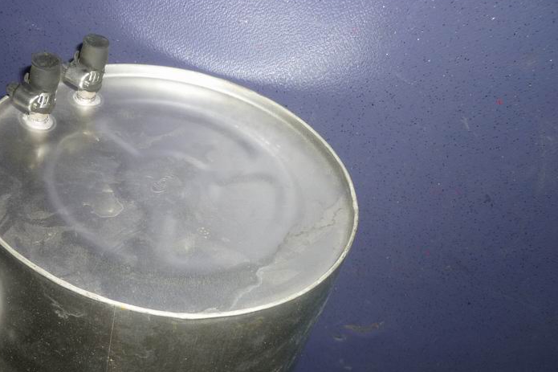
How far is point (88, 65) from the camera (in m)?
0.52
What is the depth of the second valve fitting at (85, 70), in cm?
53.1
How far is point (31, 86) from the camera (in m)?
0.48
